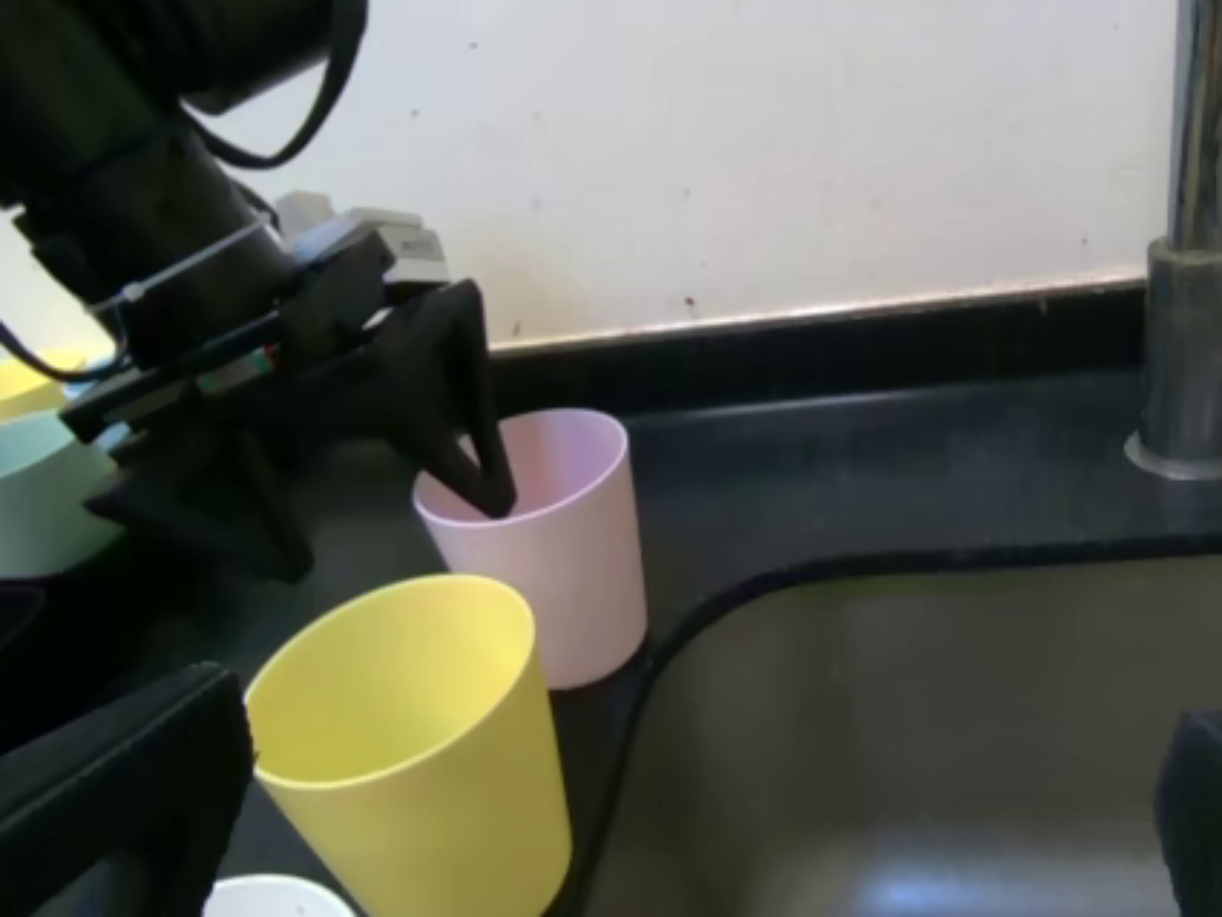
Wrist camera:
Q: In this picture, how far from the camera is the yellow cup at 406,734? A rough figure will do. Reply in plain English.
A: Depth: 278mm.
